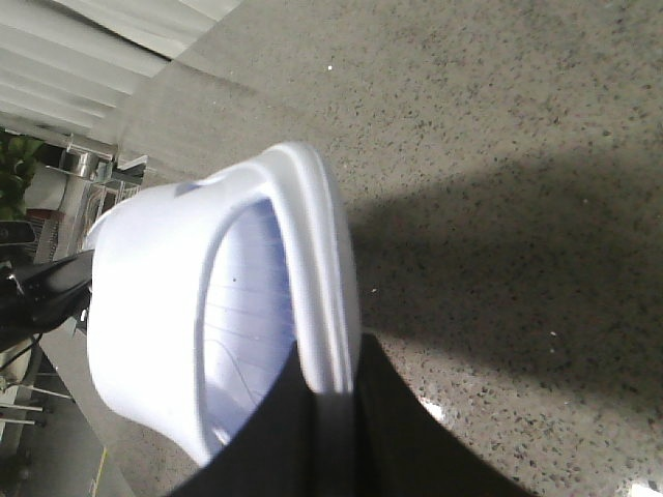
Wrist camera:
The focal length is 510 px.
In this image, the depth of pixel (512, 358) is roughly twenty-four centimetres.
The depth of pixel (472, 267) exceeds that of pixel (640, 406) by eight centimetres.
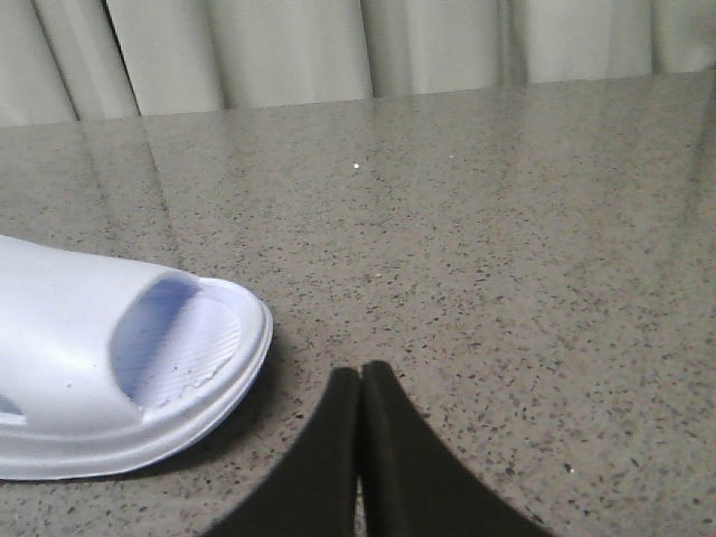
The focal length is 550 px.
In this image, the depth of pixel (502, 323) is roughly twenty-three centimetres.
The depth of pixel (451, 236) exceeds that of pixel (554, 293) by six centimetres.
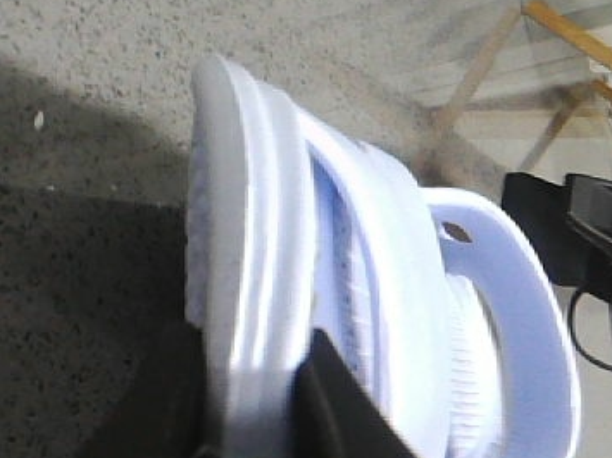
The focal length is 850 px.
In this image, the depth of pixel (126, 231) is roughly twenty-six centimetres.
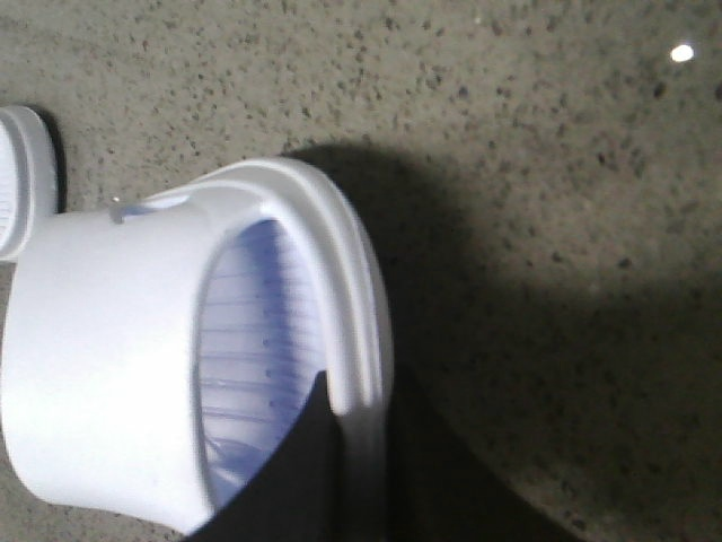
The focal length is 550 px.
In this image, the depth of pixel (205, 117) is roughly twenty-one centimetres.
